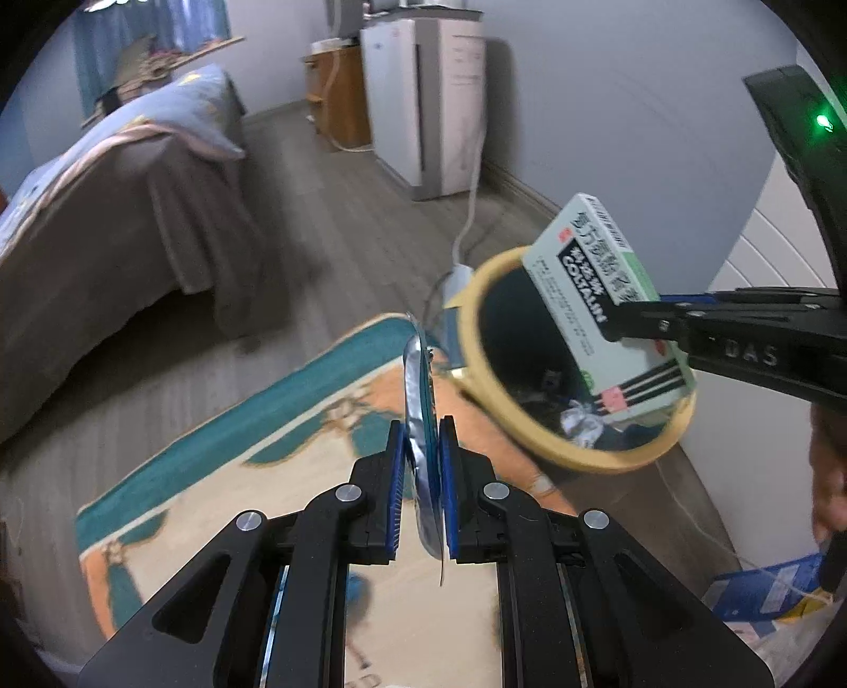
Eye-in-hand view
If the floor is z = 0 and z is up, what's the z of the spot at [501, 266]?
27.1 cm
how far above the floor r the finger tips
36.2 cm
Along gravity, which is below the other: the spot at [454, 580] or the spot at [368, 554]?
the spot at [454, 580]
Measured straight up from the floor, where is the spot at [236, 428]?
24.4 cm
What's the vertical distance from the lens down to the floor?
48.8 cm
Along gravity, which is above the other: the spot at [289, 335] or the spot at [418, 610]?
the spot at [418, 610]
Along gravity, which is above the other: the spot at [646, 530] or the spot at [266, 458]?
the spot at [266, 458]
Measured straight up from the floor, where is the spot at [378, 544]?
41.5 cm
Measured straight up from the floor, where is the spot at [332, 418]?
24.1 cm
